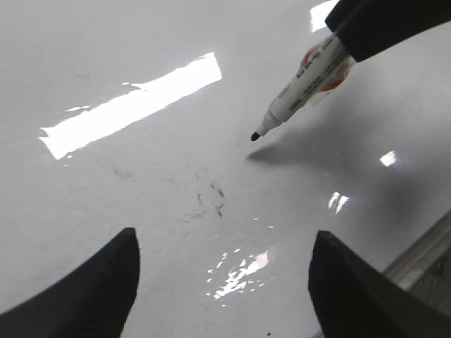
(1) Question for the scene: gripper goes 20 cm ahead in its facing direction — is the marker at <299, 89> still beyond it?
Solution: no
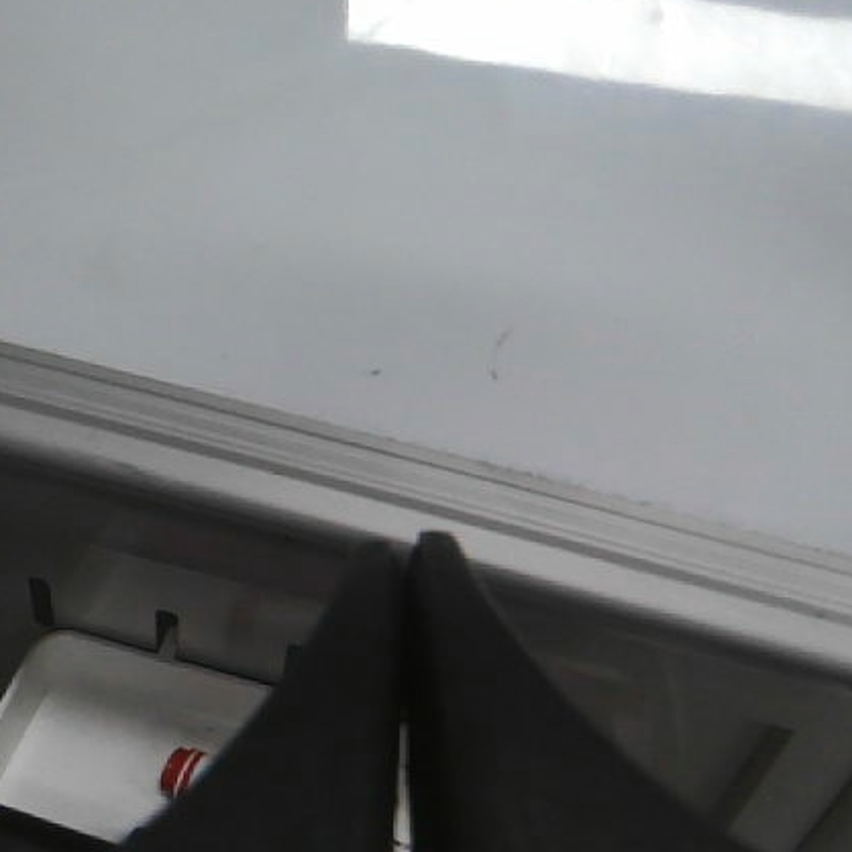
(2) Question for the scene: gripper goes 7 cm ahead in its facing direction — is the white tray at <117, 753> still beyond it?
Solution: yes
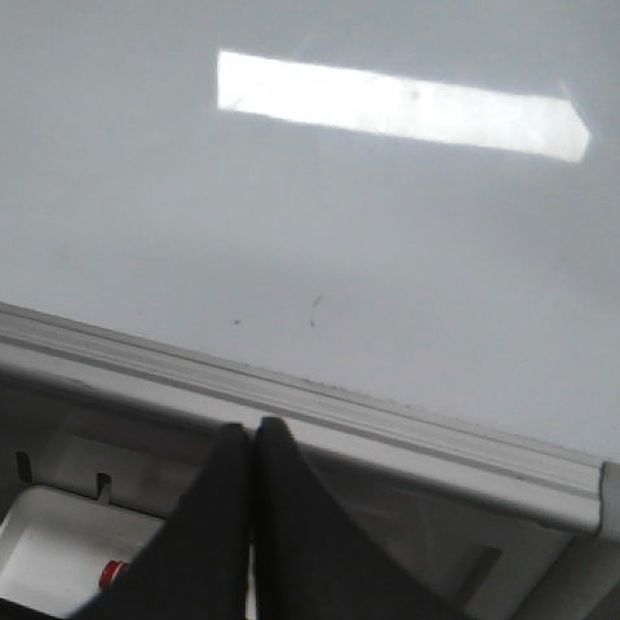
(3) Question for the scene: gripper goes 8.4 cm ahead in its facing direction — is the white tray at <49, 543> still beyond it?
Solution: yes
